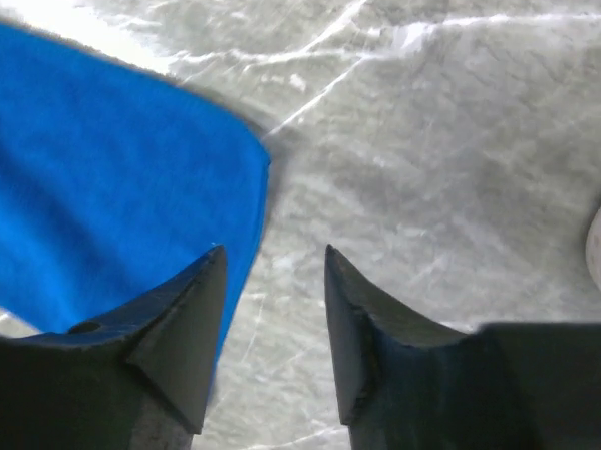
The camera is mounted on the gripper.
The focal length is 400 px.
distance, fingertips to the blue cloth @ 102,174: 12.2 cm
